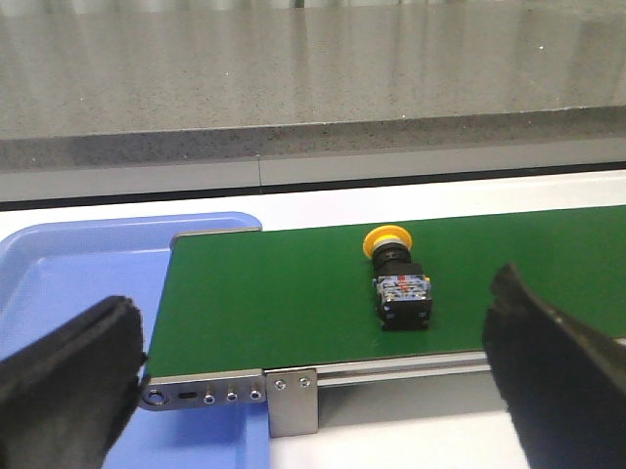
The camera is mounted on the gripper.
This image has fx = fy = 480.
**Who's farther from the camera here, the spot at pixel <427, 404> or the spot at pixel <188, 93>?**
the spot at pixel <188, 93>

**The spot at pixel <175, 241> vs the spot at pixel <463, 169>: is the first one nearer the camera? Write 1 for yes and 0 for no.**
1

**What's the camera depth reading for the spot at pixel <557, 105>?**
58.7 cm

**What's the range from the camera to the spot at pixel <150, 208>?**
58.5 cm

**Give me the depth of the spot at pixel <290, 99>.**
63.0 cm

